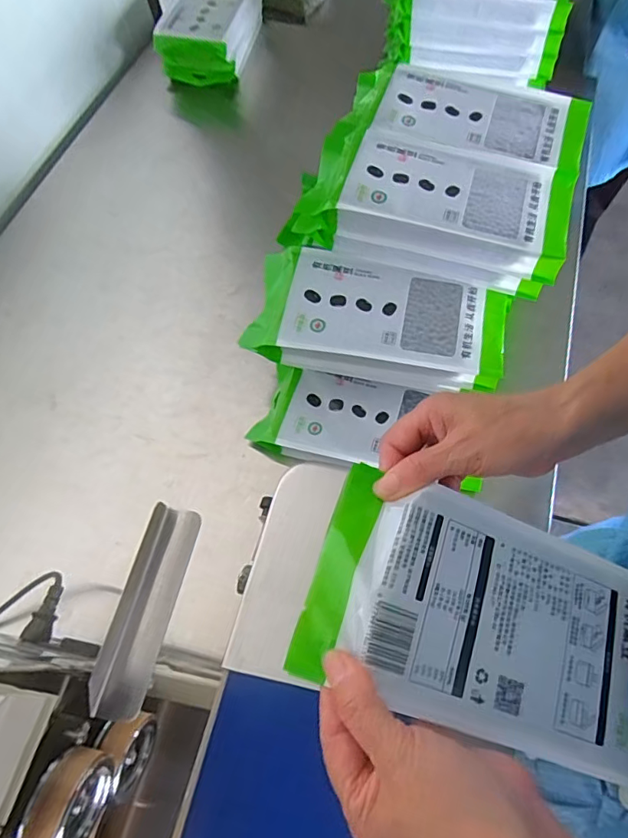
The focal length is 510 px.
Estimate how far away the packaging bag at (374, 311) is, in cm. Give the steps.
Edges: (263, 298), (502, 354)
Real size ≈ 25.9 cm
Apparent size = sqrt((502 - 263)^2 + (354 - 298)^2) = 245 px
Depth = focal length * real size / apparent size = 510 * 25.9 / 245 = 53.9 cm
